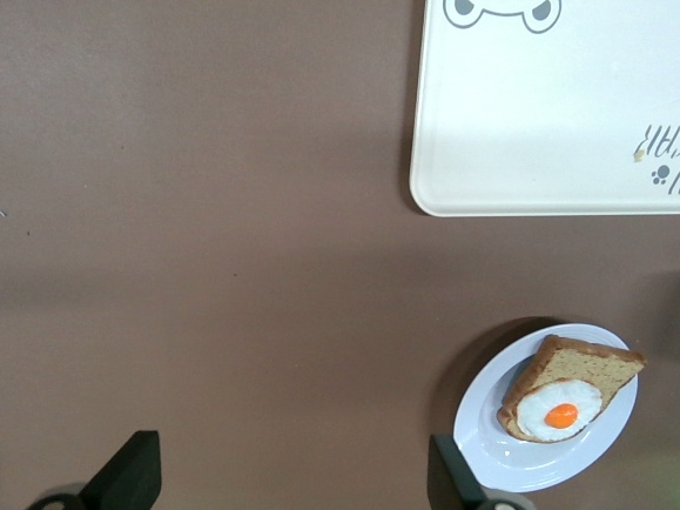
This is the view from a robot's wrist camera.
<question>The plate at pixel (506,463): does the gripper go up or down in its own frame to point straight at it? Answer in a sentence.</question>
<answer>In the gripper's own frame, pointing straight at the plate at pixel (506,463) requires the gripper to move down.</answer>
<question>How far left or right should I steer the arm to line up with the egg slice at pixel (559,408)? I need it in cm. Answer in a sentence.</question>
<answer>The left/right gap between the gripper fingers and the egg slice at pixel (559,408) measures 26.0 centimeters right.</answer>
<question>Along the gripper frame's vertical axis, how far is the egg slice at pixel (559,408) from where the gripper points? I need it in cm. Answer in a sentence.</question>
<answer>The up/down offset of the egg slice at pixel (559,408) from the tool axis, in the gripper's own frame, is 9.4 centimeters down.</answer>
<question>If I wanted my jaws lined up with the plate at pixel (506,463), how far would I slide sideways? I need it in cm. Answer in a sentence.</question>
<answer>Measured left/right from the fingertips, the plate at pixel (506,463) sits 22.1 centimeters right.</answer>
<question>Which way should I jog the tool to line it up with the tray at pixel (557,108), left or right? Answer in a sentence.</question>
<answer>Measured against the claw, the tray at pixel (557,108) lies right.</answer>
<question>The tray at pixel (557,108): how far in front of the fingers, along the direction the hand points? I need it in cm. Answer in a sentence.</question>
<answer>To be level with the tray at pixel (557,108), the gripper must still advance 26.4 centimeters.</answer>
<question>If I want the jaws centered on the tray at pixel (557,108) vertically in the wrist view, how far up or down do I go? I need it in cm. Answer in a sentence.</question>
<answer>The vertical component of the tray at pixel (557,108)'s offset from the gripper axis, in the wrist image, is 20.2 centimeters up.</answer>
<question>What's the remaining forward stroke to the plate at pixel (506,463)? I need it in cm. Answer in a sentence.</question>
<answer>In the gripper's forward direction, the gap from the tips to the plate at pixel (506,463) measures 34.7 centimeters.</answer>
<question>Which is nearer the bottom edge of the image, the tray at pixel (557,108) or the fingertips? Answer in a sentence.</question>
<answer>The fingertips are nearer the bottom of the image than the tray at pixel (557,108).</answer>
